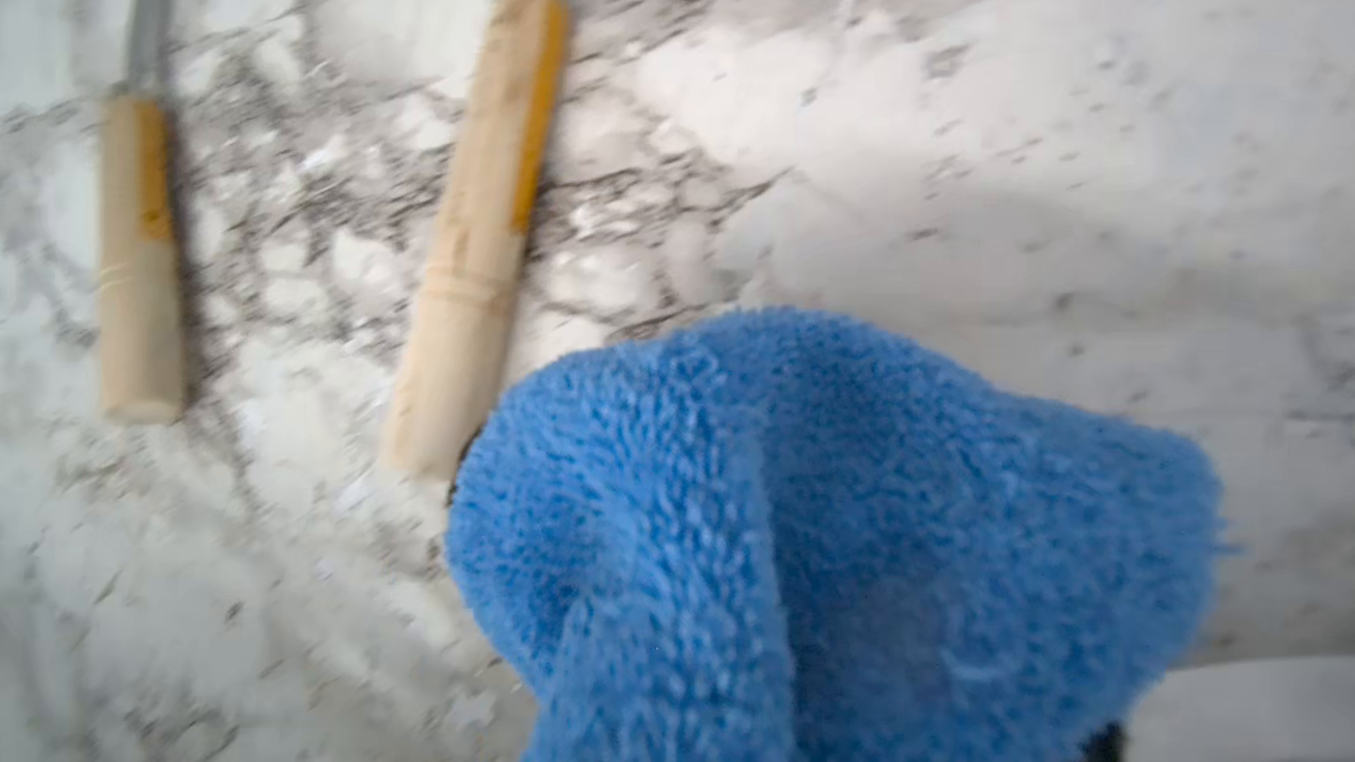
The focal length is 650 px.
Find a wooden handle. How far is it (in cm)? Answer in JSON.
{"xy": [450, 374], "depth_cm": 16.5}
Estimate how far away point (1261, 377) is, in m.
0.115
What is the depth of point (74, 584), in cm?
25.1
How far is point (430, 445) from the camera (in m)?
0.163
